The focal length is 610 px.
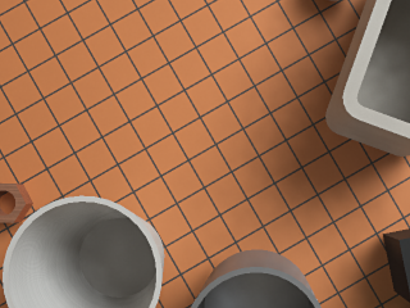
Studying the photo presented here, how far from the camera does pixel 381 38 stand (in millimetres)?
409

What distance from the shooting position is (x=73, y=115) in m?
0.427

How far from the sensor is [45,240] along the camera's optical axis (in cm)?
36.4

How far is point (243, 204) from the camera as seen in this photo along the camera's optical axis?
0.413 meters

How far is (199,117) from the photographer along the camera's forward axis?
1.376 feet

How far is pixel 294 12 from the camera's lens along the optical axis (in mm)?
418

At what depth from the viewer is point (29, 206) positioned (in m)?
0.424

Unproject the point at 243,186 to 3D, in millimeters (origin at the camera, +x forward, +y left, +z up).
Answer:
(414, -26, -22)

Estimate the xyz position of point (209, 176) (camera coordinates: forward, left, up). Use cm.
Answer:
(41.6, -0.3, -1.5)

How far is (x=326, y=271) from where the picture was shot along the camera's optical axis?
15.97 inches

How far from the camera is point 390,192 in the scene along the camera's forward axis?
405mm

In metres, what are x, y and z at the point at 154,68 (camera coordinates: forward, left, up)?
(0.424, 0.034, 0.058)
